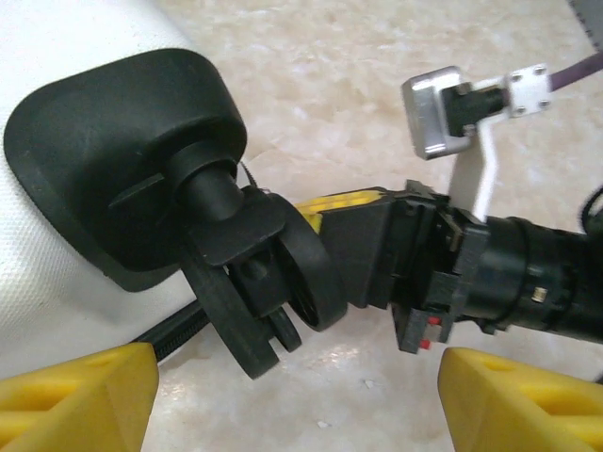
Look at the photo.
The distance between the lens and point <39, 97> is 10.3 centimetres.
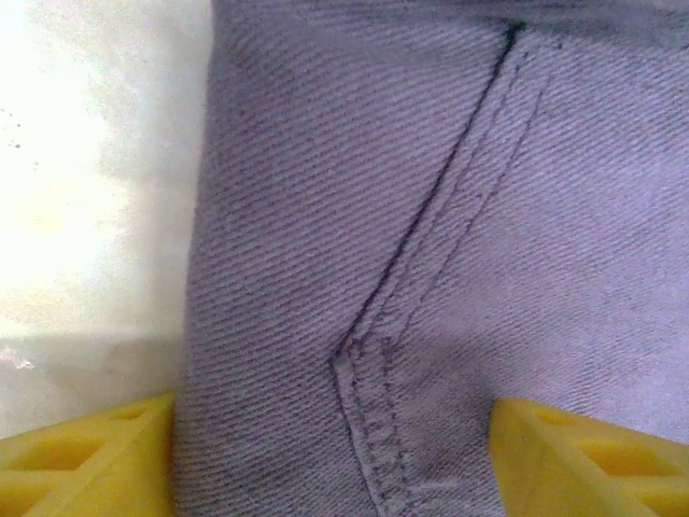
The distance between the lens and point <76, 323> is 8.3 centimetres.
